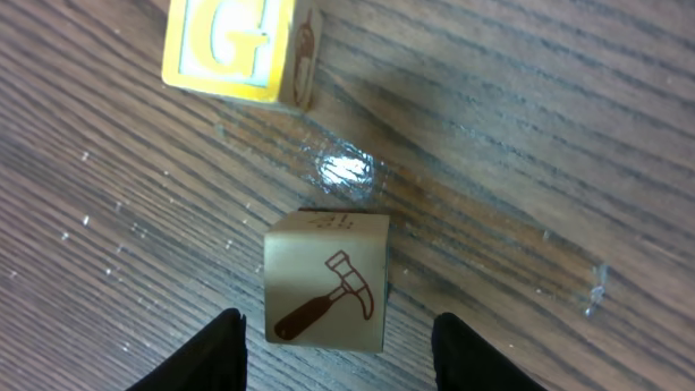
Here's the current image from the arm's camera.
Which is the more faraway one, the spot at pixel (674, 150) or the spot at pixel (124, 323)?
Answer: The spot at pixel (124, 323).
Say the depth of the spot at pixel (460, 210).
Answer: 11 cm.
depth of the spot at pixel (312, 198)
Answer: 12 cm.
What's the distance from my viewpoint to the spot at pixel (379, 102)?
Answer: 11 cm.
